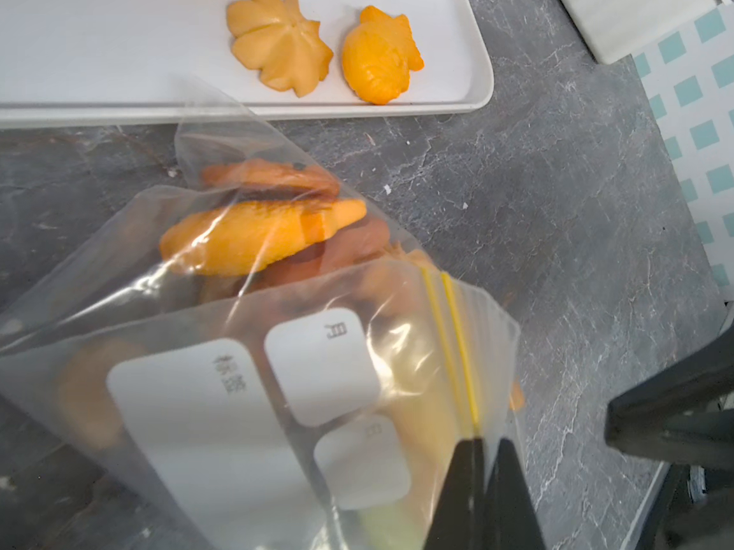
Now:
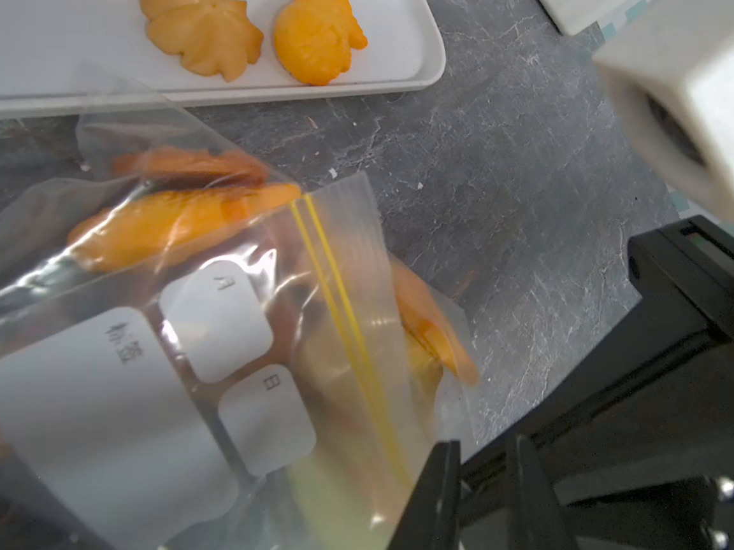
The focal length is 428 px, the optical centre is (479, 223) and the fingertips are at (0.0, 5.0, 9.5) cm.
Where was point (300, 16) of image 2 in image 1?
[368, 38]
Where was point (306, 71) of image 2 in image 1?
[370, 91]
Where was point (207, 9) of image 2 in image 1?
[287, 28]
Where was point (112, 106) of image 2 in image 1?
[205, 117]
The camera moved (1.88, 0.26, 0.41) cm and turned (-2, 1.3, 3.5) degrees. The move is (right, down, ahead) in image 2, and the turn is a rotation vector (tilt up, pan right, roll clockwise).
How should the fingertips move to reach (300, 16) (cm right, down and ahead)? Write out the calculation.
Same point in image 1: (368, 38)
Lens distortion: small
Corrected for the turn = (368, 38) rotated by (2, -1.3, -3.5) degrees = (344, 26)
Parallax in x = 344 - 300 = 44 px
Pixels from centre = 344 - 479 = -135 px
Depth = (focal length * move right - pixels from centre * move ahead) / parallax = (428 * 1.88 - (-135) * 0.41) / 44 = (804.64 - (-55.35)) / 44 = 859.99 / 44 = 19.5 cm
Right of the camera ~ -8.2 cm
Down from the camera ~ -8.8 cm
Offset = (right, down, depth) - fingertips = (-8.2, -8.8, 19.5) - (0.0, 5.0, 9.5) = (-8.2, -13.8, 10.0) cm
Would the fingertips close on that exact spot? no
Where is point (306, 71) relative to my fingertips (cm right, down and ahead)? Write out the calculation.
Same point in image 1: (370, 91)
Lens distortion: small
Corrected for the turn = (370, 91) rotated by (2, -1.3, -3.5) degrees = (350, 81)
Parallax in x = 350 - 306 = 44 px
Pixels from centre = 350 - 479 = -129 px
Depth = (focal length * move right - pixels from centre * move ahead) / parallax = (428 * 1.88 - (-129) * 0.41) / 44 = (804.64 - (-52.89)) / 44 = 857.53 / 44 = 19.5 cm
Right of the camera ~ -7.9 cm
Down from the camera ~ -6.5 cm
Offset = (right, down, depth) - fingertips = (-7.9, -6.5, 19.5) - (0.0, 5.0, 9.5) = (-7.9, -11.5, 10.0) cm
Would the fingertips close on that exact spot? no
